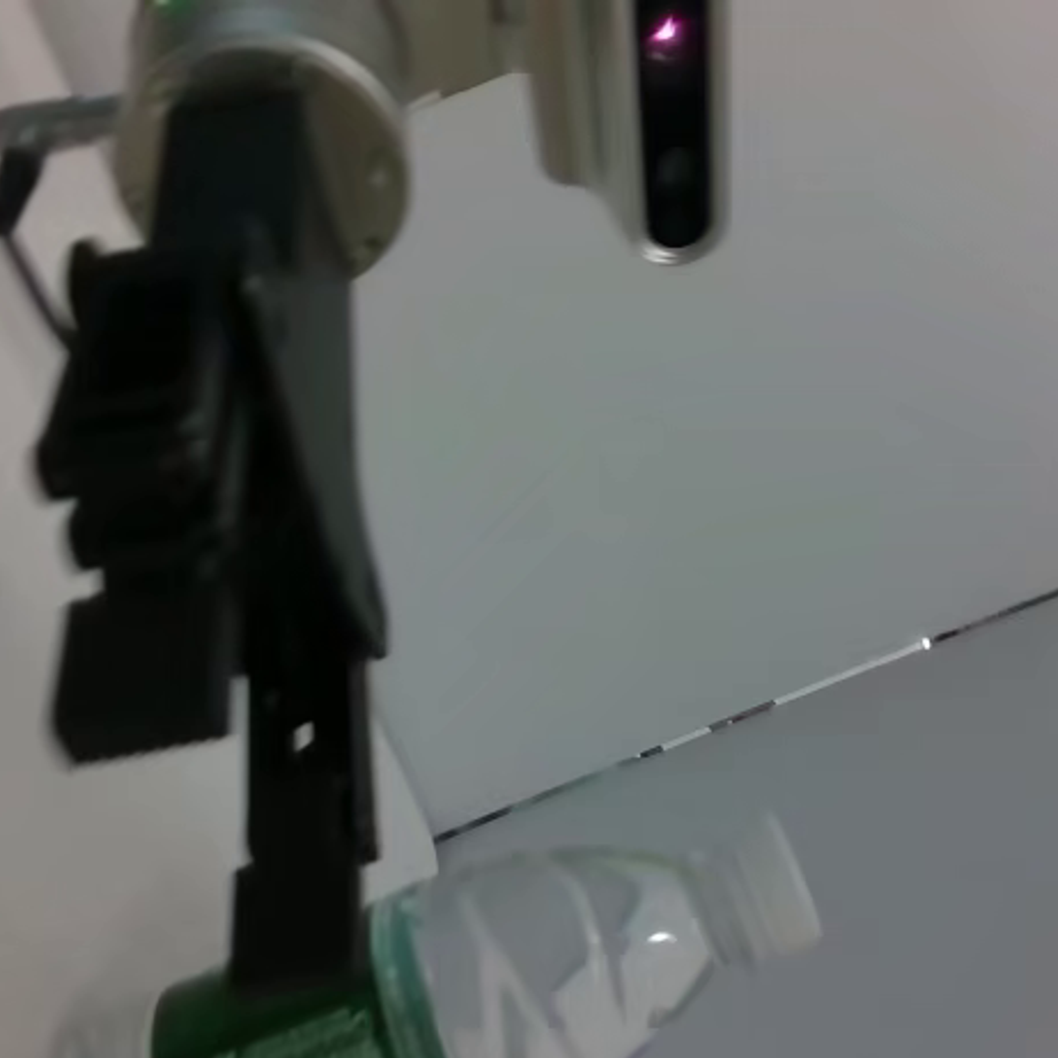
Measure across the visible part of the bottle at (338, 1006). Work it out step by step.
Actual span ≈ 18.2 cm
Edge pixels: (56, 1046), (815, 940)
Apparent span = √((815 − 56)² + (1046 − 940)²) = 766 px
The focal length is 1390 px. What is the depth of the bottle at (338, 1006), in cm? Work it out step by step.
Distance = focal length × actual span ÷ apparent span = 1390 × 18.2 ÷ 766 = 33.0 cm
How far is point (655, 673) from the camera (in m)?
0.834
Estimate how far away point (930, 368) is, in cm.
78.3
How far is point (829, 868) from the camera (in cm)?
70.5
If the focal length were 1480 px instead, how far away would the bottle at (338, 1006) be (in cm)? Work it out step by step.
Distance = focal length × actual span ÷ apparent span = 1480 × 18.2 ÷ 766 = 35.2 cm
